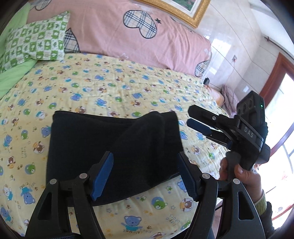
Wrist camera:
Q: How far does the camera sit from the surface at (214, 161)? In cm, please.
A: approx. 27.3 cm
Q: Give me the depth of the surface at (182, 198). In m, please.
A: approx. 0.181 m
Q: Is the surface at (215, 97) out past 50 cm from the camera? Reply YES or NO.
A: YES
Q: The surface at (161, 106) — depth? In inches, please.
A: approx. 15.3 in
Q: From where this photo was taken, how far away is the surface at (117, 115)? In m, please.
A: approx. 0.302 m
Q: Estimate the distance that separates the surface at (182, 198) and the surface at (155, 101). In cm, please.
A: approx. 31.6 cm
